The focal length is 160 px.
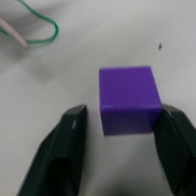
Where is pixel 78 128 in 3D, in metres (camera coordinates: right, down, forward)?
(-0.009, 0.014, 0.076)

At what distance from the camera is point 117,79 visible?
0.084 meters

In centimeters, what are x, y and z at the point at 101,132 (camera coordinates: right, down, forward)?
(0.2, 2.1, 9.6)

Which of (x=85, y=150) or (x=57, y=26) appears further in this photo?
(x=57, y=26)

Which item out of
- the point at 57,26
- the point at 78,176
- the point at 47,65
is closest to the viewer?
the point at 78,176

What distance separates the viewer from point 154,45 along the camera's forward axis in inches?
5.66

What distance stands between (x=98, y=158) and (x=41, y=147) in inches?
1.33

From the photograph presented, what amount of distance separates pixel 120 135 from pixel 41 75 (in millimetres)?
83

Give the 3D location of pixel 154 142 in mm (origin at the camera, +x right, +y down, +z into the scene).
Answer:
(32, 25, 89)

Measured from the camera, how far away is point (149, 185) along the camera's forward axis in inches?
2.99

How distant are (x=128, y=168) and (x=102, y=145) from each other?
0.019 meters

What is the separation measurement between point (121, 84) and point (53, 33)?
0.393 feet

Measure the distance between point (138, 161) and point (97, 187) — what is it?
24 mm

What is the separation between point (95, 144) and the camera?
0.300ft

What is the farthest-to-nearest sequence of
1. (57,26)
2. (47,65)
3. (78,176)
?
(57,26) > (47,65) > (78,176)

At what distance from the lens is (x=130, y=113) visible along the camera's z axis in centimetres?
7.5

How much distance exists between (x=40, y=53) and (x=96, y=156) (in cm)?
11.1

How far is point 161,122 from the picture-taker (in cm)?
7.9

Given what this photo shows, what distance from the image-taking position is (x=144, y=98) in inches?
2.95

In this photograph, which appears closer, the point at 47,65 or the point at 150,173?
the point at 150,173

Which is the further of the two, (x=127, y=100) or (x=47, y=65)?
(x=47, y=65)

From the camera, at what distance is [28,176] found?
5.8 centimetres

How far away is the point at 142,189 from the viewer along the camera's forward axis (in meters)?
0.075
